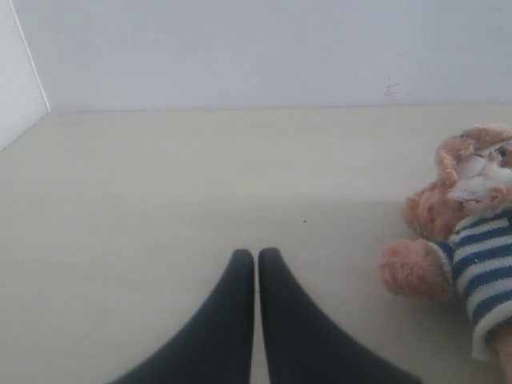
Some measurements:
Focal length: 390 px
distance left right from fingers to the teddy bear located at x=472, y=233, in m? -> It comes to 0.162 m right.
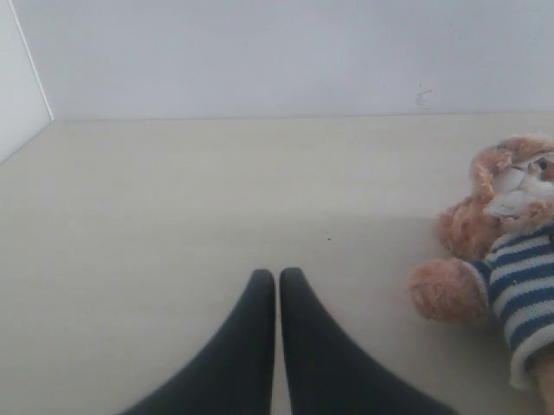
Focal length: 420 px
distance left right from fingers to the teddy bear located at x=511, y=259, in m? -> It comes to 0.158 m right.
